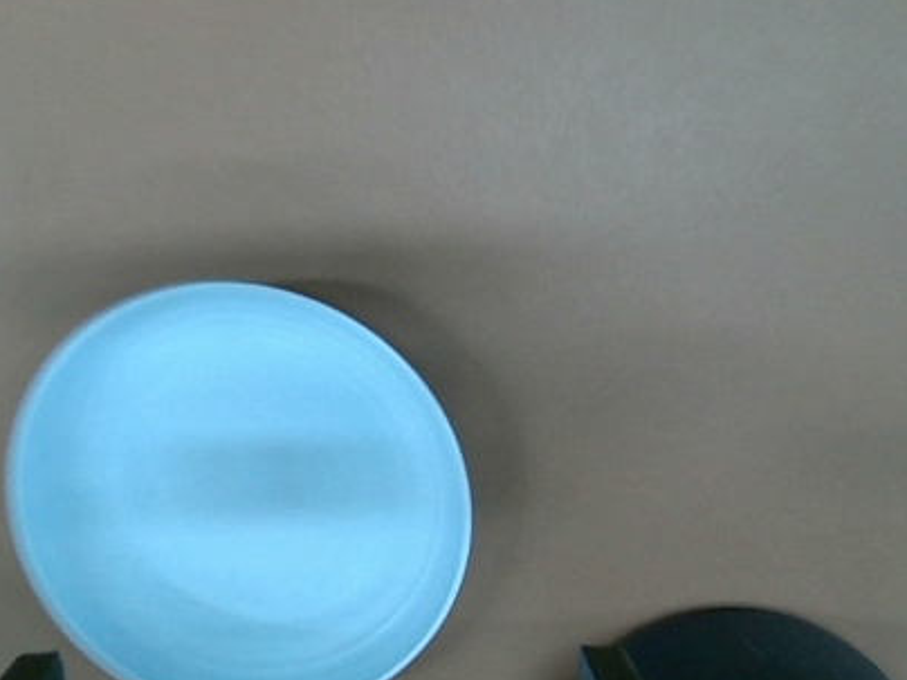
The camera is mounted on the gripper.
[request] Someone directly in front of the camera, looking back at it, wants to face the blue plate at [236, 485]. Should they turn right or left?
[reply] right
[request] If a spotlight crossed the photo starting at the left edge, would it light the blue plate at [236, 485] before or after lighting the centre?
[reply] before
